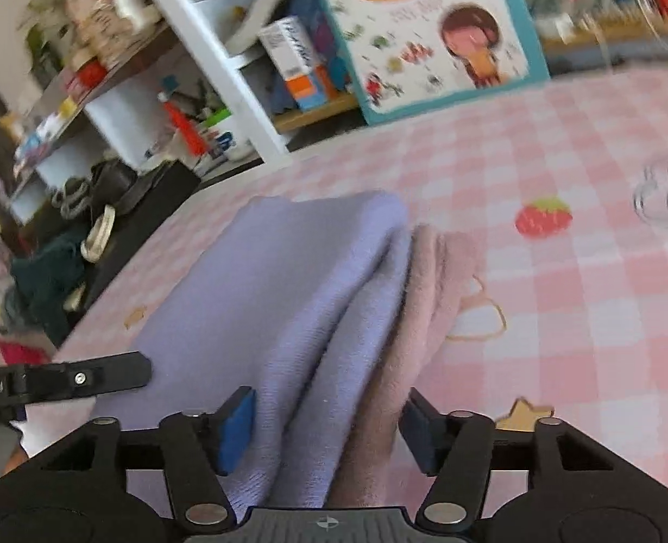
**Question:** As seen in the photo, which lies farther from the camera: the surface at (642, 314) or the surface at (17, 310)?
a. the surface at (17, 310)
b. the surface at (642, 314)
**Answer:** a

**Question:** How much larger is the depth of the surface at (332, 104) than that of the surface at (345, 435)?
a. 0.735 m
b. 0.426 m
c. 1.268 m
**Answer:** b

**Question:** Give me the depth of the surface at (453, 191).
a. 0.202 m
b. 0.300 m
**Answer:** b

